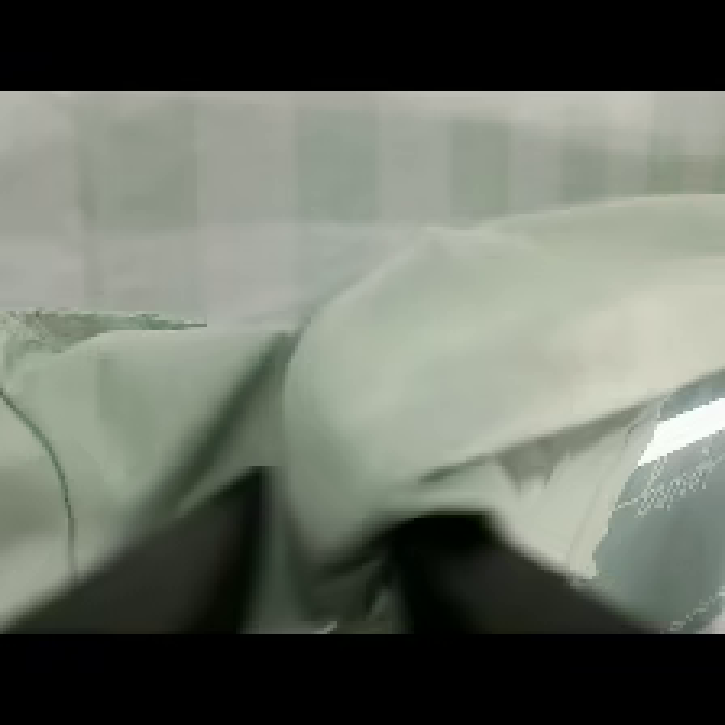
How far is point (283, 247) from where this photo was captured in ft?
0.898

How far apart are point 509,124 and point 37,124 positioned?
0.671ft

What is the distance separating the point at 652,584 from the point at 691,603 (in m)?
0.066

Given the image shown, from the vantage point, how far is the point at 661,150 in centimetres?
42.1

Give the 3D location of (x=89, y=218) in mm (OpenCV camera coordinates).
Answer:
(-73, -46, 228)

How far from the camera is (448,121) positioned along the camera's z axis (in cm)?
31.5

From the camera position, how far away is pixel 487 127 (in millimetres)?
330

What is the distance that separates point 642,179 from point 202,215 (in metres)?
0.267

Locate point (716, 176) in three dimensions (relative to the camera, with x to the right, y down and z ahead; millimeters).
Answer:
(227, -119, 465)

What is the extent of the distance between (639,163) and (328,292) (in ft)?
0.709

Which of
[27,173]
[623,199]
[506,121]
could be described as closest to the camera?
[27,173]

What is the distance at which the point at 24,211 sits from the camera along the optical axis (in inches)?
8.51

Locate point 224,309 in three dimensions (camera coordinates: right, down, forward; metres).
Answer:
(-0.038, -0.022, 0.262)

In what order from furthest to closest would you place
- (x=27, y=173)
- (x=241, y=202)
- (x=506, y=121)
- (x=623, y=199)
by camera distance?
(x=623, y=199) → (x=506, y=121) → (x=241, y=202) → (x=27, y=173)

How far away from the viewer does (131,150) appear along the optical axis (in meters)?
0.233

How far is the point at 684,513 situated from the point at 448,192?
12.31 inches

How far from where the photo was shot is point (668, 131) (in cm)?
42.2

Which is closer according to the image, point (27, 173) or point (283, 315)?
point (27, 173)

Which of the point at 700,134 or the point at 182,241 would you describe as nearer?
the point at 182,241

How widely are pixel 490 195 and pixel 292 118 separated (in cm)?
10.9

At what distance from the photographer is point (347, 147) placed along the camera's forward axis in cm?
28.5

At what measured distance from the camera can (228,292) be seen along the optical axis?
26.2 centimetres

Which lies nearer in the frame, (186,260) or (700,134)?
(186,260)
